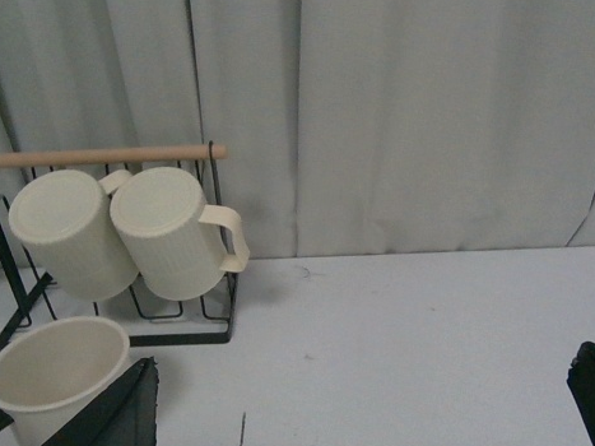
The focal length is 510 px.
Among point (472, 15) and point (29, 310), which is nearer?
point (472, 15)

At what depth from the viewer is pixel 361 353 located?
473mm

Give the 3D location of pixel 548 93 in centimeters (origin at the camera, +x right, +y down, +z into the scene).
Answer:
(25.0, -12.9, 50.7)

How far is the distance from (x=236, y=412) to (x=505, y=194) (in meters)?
0.380

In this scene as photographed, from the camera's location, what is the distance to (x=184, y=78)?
48.2 cm

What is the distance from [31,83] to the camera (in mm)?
503

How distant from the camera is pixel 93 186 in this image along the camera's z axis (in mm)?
411

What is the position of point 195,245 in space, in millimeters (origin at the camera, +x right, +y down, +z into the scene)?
(-84, 19, 420)

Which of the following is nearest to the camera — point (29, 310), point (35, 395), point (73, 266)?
point (35, 395)

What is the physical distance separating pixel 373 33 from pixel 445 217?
0.762 ft

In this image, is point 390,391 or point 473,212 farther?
point 473,212

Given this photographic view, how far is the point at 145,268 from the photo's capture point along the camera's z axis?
0.430m

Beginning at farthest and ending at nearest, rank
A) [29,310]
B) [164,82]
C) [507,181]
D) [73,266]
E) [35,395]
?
[507,181] → [29,310] → [164,82] → [73,266] → [35,395]

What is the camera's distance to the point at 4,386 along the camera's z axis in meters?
0.340

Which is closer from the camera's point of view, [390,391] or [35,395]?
[35,395]

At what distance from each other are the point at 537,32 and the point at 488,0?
0.058m

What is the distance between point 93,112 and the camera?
0.507 meters

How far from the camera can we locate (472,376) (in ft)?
1.451

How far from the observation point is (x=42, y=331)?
1.240 feet

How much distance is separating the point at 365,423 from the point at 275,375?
0.093 metres

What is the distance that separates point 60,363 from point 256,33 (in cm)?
32.8

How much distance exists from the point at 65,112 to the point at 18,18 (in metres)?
0.090

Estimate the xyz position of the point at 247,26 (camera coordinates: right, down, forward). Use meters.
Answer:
(-0.045, -0.177, 0.465)
